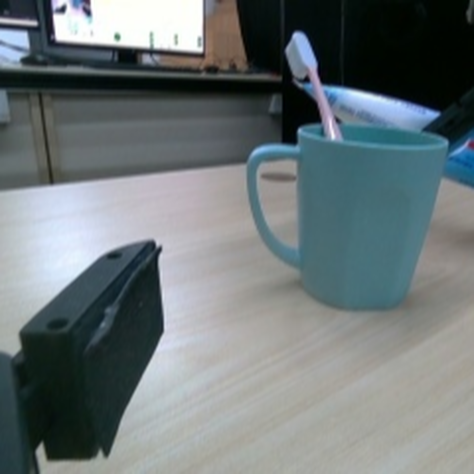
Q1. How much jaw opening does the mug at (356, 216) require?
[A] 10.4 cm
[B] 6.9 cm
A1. [A] 10.4 cm

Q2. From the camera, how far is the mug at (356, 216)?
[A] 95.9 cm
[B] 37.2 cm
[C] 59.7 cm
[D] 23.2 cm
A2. [D] 23.2 cm

